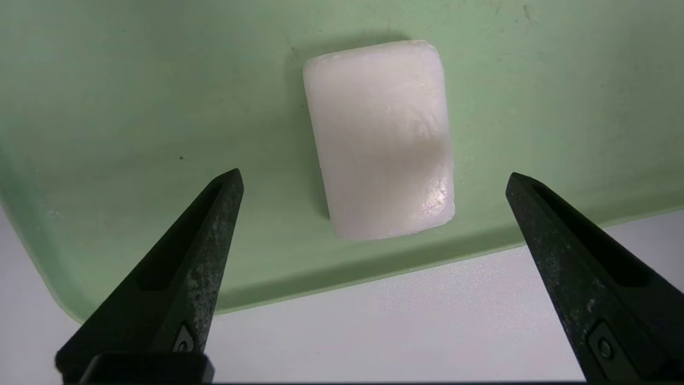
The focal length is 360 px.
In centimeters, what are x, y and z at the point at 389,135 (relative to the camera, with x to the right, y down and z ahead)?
(2.0, -2.4, 15.4)

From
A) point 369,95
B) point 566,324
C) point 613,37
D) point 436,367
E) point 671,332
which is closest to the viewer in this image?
point 671,332

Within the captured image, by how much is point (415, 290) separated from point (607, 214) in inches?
4.56

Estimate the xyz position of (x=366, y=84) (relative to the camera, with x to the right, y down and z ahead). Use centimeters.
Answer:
(1.0, -4.5, 14.9)

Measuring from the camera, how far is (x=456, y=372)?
227 millimetres

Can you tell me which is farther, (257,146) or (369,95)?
(257,146)

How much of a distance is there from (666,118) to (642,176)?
0.031 metres

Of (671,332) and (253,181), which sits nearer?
(671,332)

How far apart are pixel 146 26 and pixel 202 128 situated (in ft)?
0.170

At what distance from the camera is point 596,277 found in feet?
0.252

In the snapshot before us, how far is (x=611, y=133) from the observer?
184 mm

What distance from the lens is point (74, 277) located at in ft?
0.659

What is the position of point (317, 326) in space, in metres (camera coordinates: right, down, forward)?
(-0.015, 0.081, 0.216)

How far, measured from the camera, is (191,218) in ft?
0.313

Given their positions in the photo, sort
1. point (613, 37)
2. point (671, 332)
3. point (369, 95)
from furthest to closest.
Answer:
1. point (613, 37)
2. point (369, 95)
3. point (671, 332)

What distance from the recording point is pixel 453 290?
21.0cm

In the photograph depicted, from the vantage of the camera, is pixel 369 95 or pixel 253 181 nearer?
pixel 369 95

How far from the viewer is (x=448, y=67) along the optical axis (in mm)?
174

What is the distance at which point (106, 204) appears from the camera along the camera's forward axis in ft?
0.623

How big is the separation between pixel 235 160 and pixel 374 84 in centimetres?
8.2

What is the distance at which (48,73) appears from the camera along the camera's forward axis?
17.1 centimetres

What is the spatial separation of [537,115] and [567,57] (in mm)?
30

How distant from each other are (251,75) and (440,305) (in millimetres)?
166
